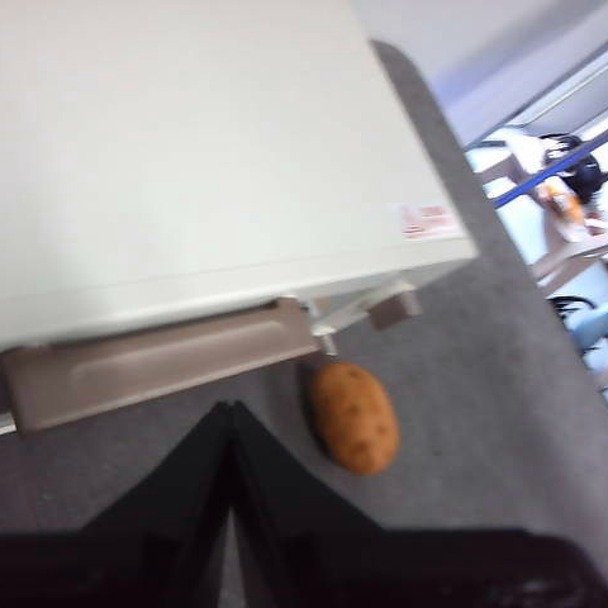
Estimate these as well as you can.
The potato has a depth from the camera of 18 inches.
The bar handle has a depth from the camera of 8 inches.
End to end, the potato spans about 4 inches.
